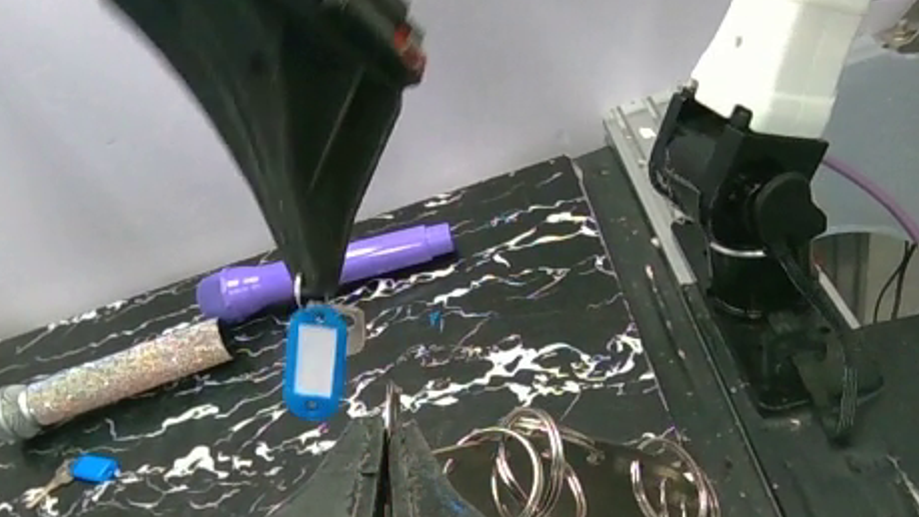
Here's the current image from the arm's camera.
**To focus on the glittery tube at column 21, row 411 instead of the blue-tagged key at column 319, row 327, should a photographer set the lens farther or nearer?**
Farther.

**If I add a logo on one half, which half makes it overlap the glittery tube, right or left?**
Left.

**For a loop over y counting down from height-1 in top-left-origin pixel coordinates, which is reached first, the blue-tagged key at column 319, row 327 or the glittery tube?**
The glittery tube.

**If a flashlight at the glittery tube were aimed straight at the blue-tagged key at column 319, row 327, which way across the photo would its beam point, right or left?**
Right.

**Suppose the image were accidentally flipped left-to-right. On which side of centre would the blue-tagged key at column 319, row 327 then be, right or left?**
Right.

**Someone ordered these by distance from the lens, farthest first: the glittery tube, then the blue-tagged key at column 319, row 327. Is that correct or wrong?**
Correct.

